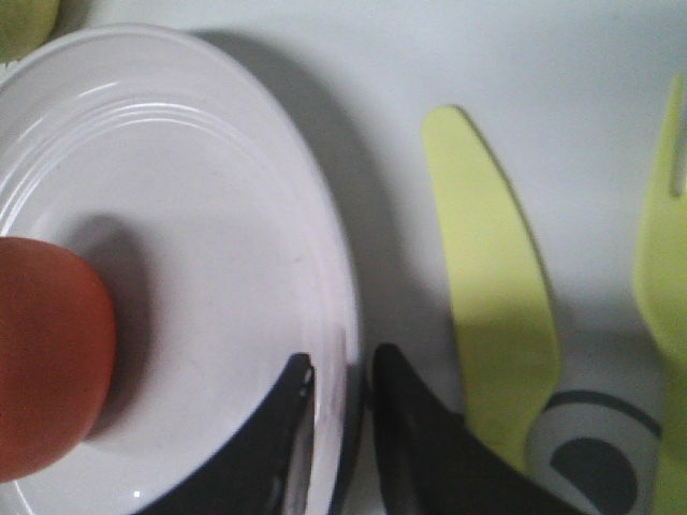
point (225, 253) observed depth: 6.2 in.
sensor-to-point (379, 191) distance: 5.6 in.
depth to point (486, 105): 5.2 in.
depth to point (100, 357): 6.1 in.
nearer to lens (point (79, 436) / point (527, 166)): Point (527, 166).
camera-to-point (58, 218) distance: 7.5 in.
